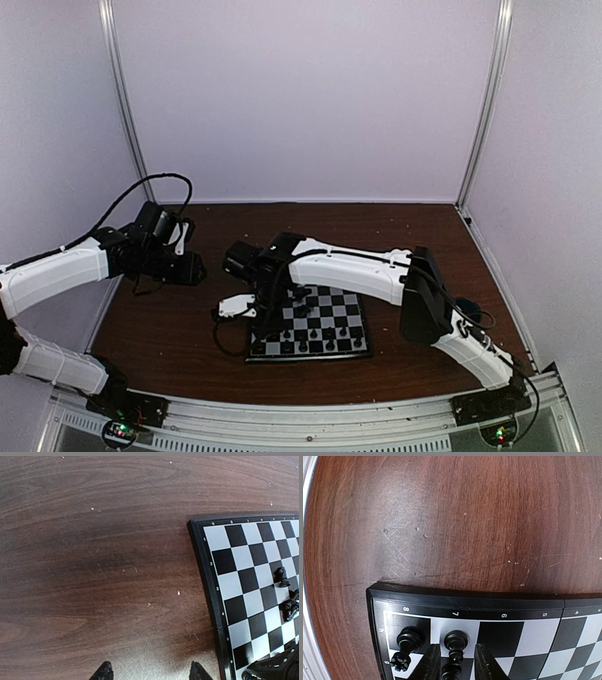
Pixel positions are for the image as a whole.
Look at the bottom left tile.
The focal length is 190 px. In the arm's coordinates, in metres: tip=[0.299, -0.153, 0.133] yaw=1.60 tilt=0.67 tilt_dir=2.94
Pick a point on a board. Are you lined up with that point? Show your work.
Board: pixel (230, 594)
Going straight down, the gripper lands at: (132, 640)
Error right in the picture: about 0.121 m
Error up in the picture: about 0.054 m
Picture right, in the arm's axes = (cos(yaw), sin(yaw)) = (cos(1.60), sin(1.60)) = (-0.029, 1.000)
Picture up, in the arm's axes = (-sin(yaw), cos(yaw)) = (-1.000, -0.029)
Move = error right * picture right + error up * picture up = 0.121 * (-0.029, 1.000) + 0.054 * (-1.000, -0.029) = (-0.058, 0.119) m
New position = tip + move = (0.299, -0.153) + (-0.058, 0.119) = (0.241, -0.034) m
Distance to move = sqrt((-0.058)^2 + 0.119^2) = 0.132 m
Lined up (within 0.02 m)? 0.132 >= 0.02, so no
